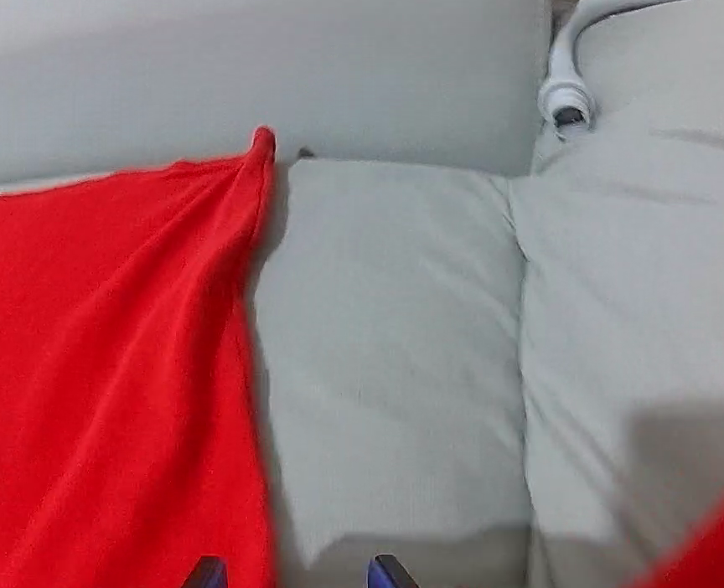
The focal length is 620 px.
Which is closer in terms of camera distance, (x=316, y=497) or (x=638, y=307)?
(x=316, y=497)

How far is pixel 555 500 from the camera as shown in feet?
0.703

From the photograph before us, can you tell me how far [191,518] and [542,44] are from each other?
33.7cm

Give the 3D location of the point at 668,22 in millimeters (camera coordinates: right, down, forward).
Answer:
(206, -192, 359)

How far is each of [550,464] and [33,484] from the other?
19.8 centimetres

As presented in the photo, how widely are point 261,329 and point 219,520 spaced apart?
9.3 cm

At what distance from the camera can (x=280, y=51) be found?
14.83 inches

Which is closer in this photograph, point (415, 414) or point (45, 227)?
point (415, 414)

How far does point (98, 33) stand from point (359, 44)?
17.8cm

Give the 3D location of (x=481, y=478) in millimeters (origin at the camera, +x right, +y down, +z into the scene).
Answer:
(45, 66, 219)

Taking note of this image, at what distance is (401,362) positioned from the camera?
0.834ft

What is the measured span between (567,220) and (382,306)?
10.7 cm

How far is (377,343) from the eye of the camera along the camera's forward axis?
0.261m

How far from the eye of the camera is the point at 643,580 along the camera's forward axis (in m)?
0.171

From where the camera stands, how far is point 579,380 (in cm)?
24.2

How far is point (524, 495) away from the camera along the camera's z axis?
21.8 centimetres

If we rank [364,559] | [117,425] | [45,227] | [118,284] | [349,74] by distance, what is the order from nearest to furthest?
[364,559]
[117,425]
[118,284]
[45,227]
[349,74]

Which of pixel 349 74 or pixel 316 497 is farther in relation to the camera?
pixel 349 74

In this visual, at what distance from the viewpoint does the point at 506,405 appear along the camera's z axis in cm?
24.7

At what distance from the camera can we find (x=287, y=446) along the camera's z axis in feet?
0.728

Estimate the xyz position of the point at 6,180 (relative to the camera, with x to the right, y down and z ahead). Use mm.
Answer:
(-265, -98, 418)

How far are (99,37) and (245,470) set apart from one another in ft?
1.082

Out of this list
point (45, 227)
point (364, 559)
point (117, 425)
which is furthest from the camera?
point (45, 227)
